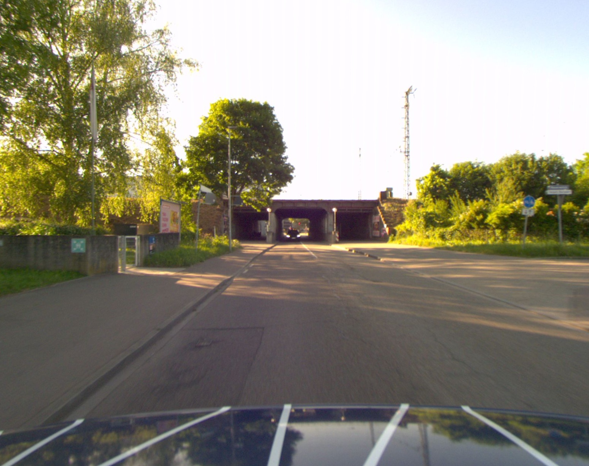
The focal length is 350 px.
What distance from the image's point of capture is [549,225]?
25.0 meters

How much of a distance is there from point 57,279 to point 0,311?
3.20 m

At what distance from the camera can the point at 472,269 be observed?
45.6 feet

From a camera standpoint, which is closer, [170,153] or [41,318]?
[41,318]

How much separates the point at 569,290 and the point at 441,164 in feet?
114

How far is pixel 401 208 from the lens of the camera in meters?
44.7

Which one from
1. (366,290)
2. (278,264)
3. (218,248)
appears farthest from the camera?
(218,248)

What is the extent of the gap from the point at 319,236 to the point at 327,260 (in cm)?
4565

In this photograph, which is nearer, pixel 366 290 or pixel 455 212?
pixel 366 290

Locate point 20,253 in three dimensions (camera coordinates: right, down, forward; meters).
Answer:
(-8.05, 0.59, 10.01)

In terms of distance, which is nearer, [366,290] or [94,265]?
[366,290]

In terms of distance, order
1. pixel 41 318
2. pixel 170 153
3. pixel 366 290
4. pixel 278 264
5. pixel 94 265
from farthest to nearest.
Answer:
pixel 170 153
pixel 278 264
pixel 94 265
pixel 366 290
pixel 41 318

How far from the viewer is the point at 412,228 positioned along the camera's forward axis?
116ft

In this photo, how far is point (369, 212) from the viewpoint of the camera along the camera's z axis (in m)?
48.5

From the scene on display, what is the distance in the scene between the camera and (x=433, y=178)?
138ft

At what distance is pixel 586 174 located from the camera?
4086 cm

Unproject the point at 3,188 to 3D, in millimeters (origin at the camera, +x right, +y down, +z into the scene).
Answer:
(-15320, -2319, 17843)

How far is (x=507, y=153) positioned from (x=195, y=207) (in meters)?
36.7

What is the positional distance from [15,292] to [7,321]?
7.27 feet

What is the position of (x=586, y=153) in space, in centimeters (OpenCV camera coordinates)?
(3833, -1047, 4634)

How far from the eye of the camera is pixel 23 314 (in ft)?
20.8

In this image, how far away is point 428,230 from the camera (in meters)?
32.1

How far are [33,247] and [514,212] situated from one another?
93.2 ft
